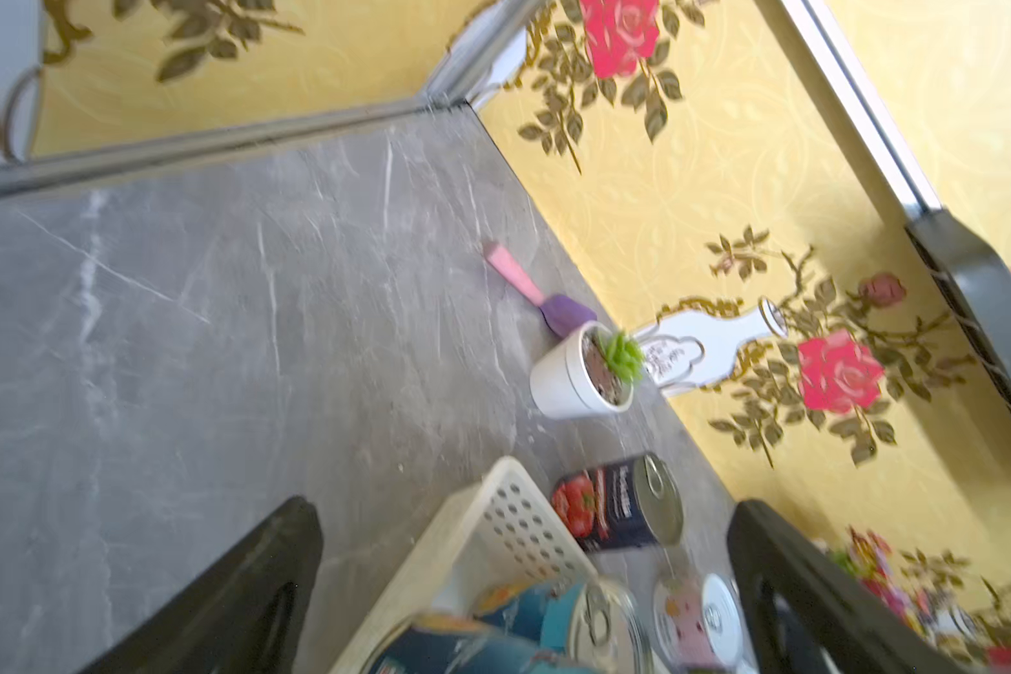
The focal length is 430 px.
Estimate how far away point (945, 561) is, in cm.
65.1
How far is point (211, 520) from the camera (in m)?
0.26
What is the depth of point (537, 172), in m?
0.69
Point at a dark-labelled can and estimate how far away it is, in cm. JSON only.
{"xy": [568, 614], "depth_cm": 27.3}
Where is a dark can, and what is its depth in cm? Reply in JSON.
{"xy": [615, 503], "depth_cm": 39.3}
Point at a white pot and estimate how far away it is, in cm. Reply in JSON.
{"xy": [563, 393], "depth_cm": 46.0}
